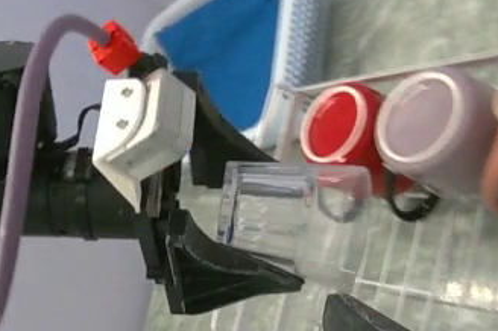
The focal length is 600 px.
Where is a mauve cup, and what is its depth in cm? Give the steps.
Location: (436, 122)
Edge pixels: (419, 182), (452, 69)
Size in the image = sqrt((452 - 419)^2 + (182 - 69)^2) = 118 px
Actual size ≈ 8.4 cm
Distance from the camera = focal length * actual size / size in the image = 600 * 8.4 / 118 = 42.7 cm
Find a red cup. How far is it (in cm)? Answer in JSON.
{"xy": [340, 117], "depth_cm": 51.4}
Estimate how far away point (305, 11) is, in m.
0.682
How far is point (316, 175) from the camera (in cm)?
37.2
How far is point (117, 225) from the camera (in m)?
0.366
